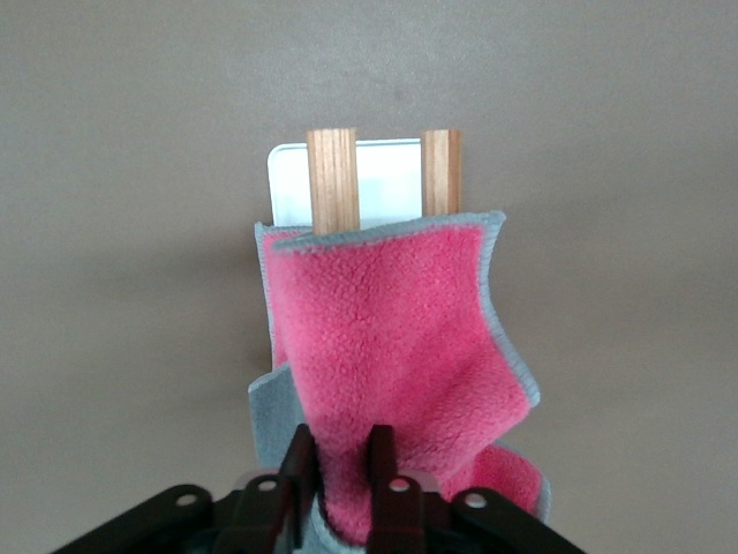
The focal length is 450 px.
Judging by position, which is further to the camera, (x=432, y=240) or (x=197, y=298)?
(x=197, y=298)

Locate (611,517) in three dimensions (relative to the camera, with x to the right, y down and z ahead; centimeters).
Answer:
(18.5, 18.2, 34.2)

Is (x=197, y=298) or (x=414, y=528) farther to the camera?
(x=197, y=298)

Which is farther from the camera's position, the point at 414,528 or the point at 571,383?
the point at 571,383

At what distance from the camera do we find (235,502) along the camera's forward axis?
11.6 centimetres

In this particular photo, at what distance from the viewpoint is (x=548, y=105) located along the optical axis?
25.8 centimetres

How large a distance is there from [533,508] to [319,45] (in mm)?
242

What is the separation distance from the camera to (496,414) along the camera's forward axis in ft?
0.522

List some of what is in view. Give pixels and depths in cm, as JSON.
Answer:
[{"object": "sticks", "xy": [332, 179], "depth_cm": 13.0}]

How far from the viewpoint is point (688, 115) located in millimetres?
268

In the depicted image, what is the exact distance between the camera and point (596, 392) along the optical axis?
0.311m

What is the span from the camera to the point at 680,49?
257 mm

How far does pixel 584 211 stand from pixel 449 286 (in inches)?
6.45

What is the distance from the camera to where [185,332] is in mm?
271

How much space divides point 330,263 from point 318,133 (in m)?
0.037

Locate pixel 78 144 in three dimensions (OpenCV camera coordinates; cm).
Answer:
(-15.8, -7.4, 23.9)

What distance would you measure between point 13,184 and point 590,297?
348mm

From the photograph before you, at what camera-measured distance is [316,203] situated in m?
0.134
